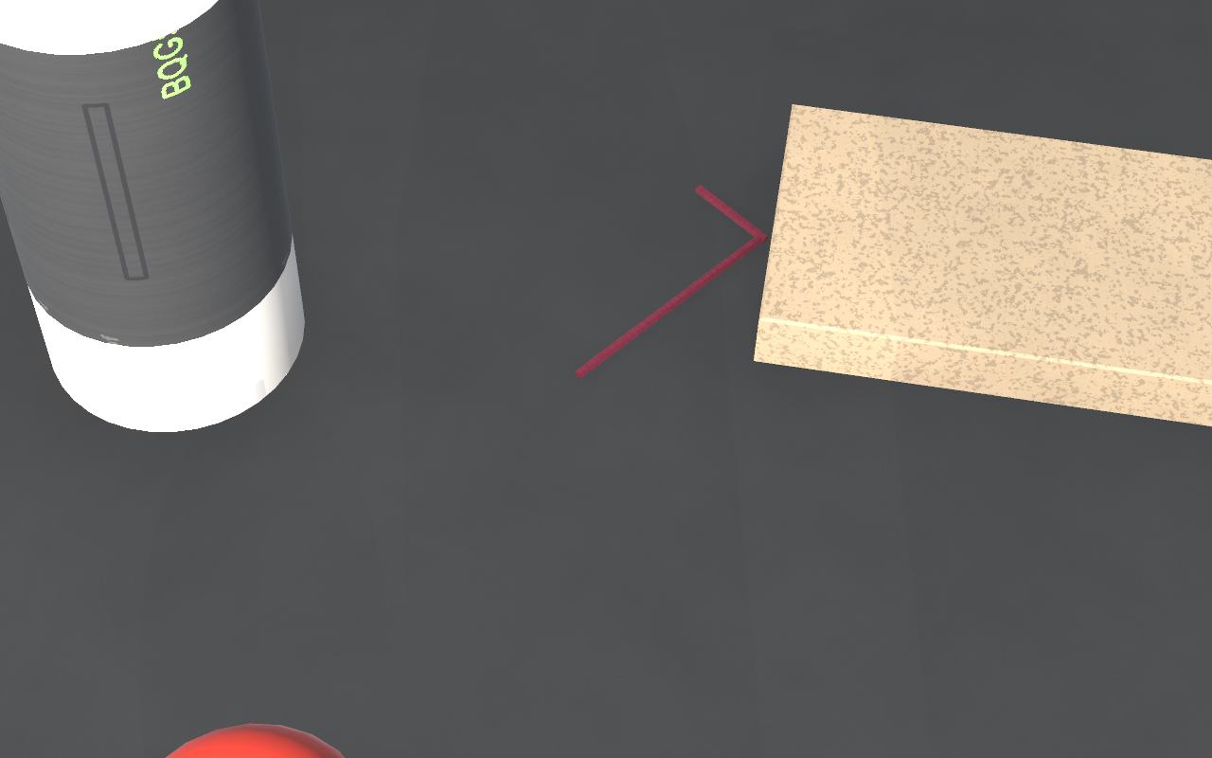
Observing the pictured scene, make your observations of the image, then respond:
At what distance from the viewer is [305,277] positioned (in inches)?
25.44

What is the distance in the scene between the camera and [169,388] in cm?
59.4

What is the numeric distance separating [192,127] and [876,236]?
0.709 ft

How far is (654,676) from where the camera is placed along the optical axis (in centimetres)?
56.5

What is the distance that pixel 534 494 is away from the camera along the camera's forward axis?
1.967 ft

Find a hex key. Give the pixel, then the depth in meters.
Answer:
(689, 289), 0.643 meters

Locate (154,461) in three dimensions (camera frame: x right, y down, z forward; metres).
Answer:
(-0.129, 0.024, 0.603)

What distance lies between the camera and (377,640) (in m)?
0.57

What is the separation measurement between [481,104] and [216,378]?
14.8 centimetres

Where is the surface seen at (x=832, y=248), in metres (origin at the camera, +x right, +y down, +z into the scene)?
(0.068, -0.039, 0.630)

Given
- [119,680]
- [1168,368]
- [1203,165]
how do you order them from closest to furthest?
[119,680]
[1168,368]
[1203,165]

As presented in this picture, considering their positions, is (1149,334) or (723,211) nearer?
(1149,334)

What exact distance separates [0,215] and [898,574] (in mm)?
299

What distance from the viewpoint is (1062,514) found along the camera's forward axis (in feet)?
1.97

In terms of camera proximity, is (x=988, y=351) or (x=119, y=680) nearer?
(x=119, y=680)

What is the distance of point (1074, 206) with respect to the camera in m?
0.64

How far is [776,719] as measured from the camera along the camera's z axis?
1.830ft

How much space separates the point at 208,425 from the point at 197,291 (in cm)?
5.9
